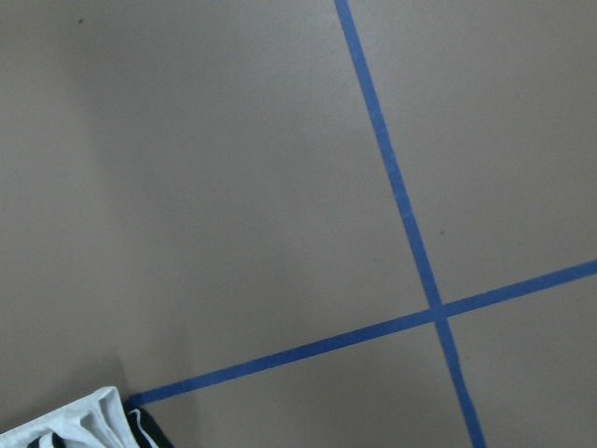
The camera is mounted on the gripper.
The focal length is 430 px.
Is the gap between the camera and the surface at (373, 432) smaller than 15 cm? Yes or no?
No.
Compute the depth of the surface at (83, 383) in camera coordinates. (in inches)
I'd estimate 14 in.
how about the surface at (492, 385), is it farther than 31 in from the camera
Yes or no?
No.
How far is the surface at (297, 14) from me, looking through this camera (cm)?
Somewhere near 35 cm.
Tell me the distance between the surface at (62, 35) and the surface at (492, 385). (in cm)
approx 45 cm
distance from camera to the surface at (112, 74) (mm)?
Estimated at 365 mm.
